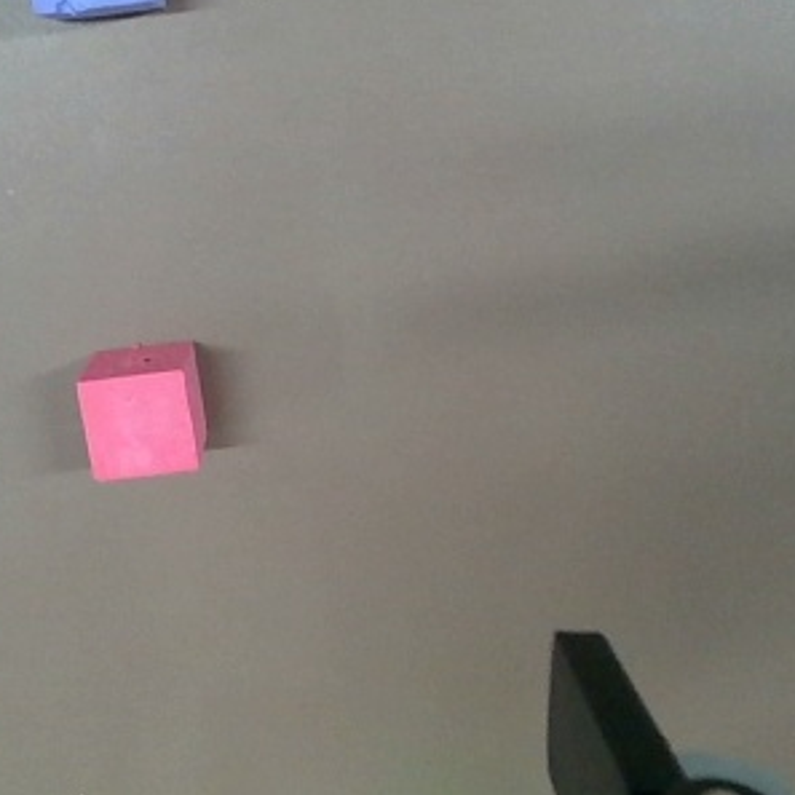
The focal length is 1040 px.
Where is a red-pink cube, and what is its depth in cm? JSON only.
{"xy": [137, 394], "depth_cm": 56.9}
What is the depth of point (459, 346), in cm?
63.0
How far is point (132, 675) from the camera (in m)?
0.671
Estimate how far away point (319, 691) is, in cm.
67.8
